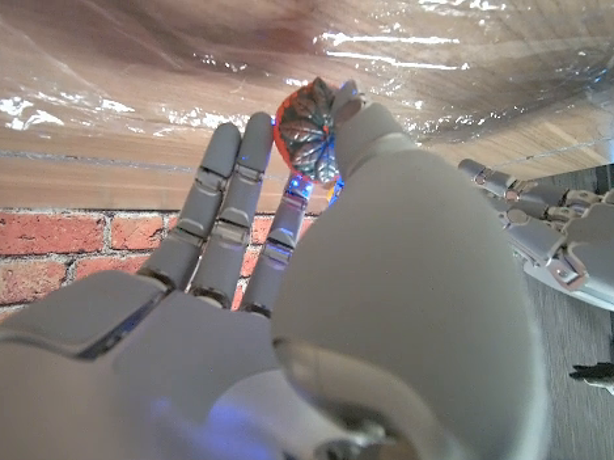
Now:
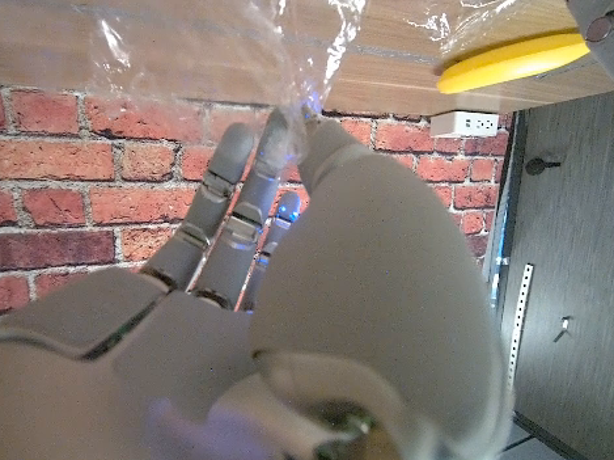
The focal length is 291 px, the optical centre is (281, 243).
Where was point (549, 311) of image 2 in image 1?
hidden
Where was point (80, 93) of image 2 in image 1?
out of view
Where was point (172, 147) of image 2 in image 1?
[63, 261]
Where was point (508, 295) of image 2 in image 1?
hidden
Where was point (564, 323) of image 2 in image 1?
hidden
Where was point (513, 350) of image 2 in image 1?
hidden
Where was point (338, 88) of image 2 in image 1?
hidden
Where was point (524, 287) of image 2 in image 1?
hidden
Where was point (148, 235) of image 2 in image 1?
hidden
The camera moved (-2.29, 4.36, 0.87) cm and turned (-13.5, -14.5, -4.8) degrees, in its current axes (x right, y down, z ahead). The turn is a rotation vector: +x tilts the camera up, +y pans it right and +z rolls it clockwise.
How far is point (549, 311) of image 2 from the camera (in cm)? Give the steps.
Match in image 1: hidden, so can't triangulate
Depth ≈ 163.6 cm
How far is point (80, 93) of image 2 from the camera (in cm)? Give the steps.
Match in image 1: out of view, so can't triangulate
Depth ≈ 47.8 cm
